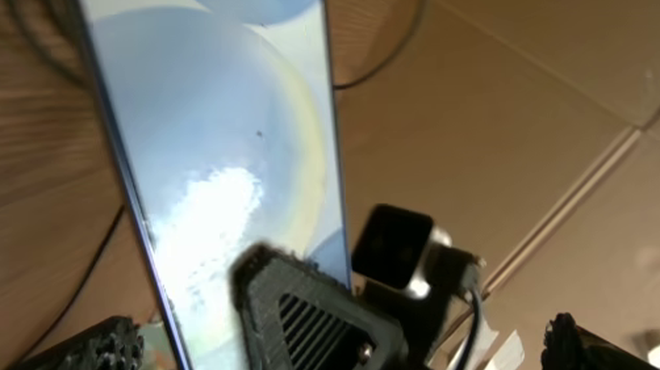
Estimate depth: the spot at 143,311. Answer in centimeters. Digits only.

58.3

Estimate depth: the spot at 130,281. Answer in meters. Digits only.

0.496

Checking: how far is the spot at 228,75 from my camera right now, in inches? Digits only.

4.5

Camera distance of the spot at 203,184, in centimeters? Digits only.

11.6

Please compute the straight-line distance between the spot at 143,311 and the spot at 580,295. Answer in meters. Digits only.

0.713

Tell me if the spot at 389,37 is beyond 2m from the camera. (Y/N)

N

